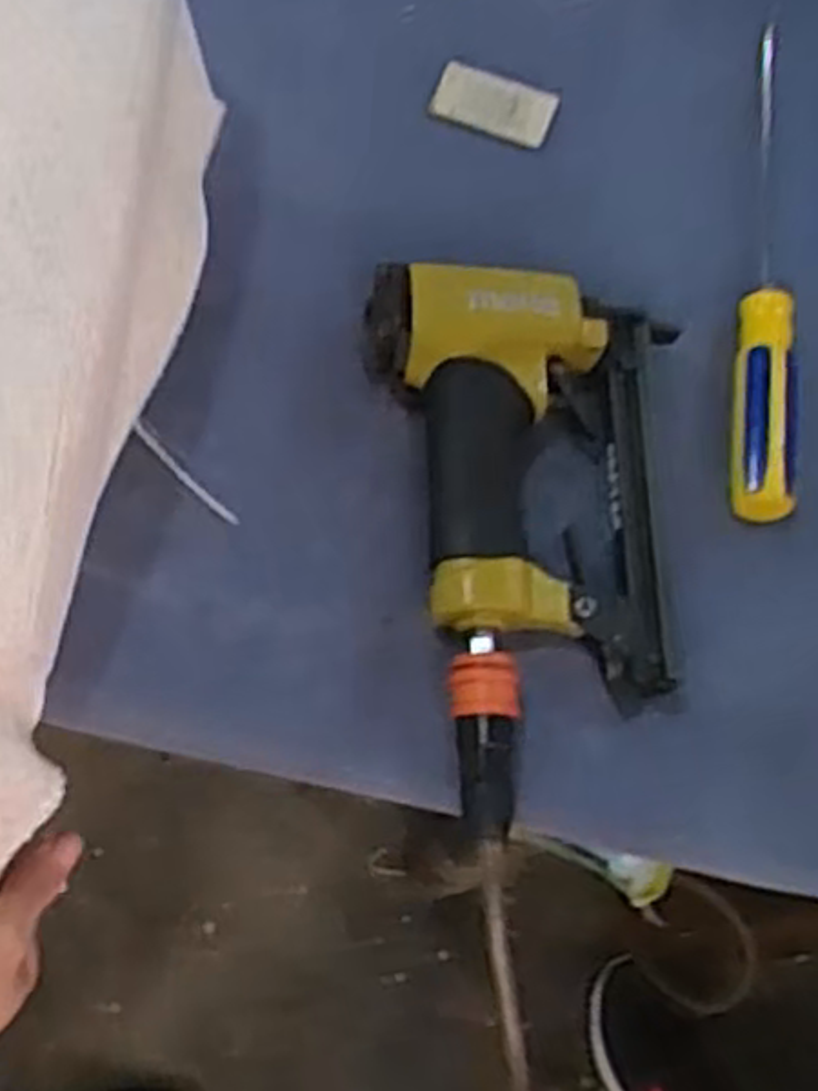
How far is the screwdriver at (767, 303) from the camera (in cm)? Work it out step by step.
Edge pixels: (764, 27), (761, 524)
Physical size across the view ≈ 23.9 cm
Apparent size = √((764 − 761)² + (524 − 27)²) = 497 px
Focal length ≈ 1230 px
Distance = focal length × physical size / apparent size = 1230 × 23.9 / 497 = 59.1 cm
